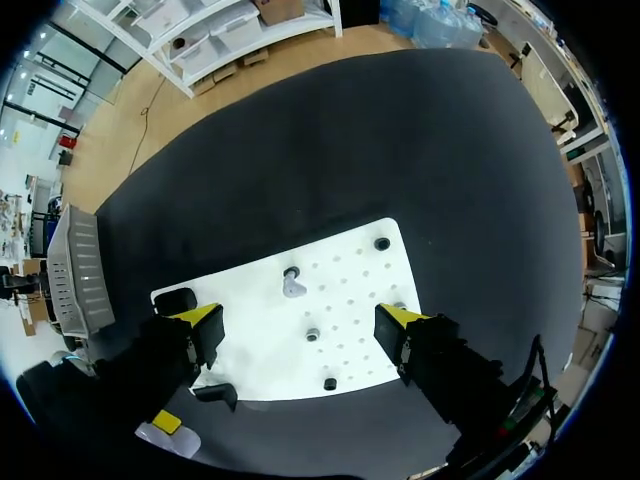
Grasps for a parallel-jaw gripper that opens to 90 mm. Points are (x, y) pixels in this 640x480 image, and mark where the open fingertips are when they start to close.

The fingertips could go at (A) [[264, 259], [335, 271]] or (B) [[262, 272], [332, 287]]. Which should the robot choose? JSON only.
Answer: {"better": "B", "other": "slips"}

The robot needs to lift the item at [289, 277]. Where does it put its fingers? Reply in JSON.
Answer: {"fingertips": [[280, 294], [311, 267]]}

